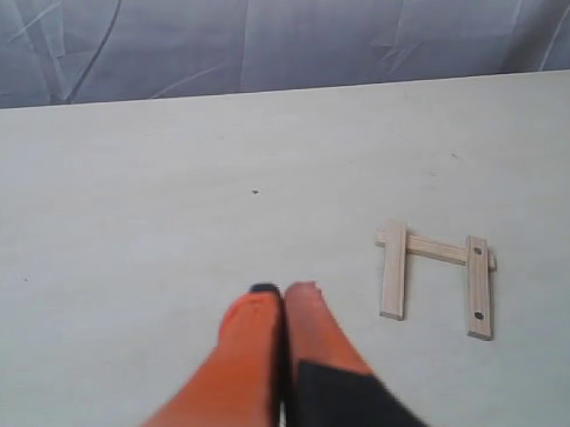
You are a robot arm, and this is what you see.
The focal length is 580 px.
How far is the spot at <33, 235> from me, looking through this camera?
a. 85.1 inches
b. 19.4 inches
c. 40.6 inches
b. 19.4 inches
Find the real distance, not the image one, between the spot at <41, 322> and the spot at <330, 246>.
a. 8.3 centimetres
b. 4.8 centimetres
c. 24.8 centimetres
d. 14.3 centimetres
c. 24.8 centimetres
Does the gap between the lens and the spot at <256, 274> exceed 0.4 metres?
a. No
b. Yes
b. Yes
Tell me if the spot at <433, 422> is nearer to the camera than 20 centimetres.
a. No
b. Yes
a. No
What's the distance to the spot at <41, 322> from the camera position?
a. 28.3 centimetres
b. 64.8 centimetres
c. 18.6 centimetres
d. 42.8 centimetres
d. 42.8 centimetres
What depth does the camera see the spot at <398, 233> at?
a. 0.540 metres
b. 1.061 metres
a. 0.540 metres
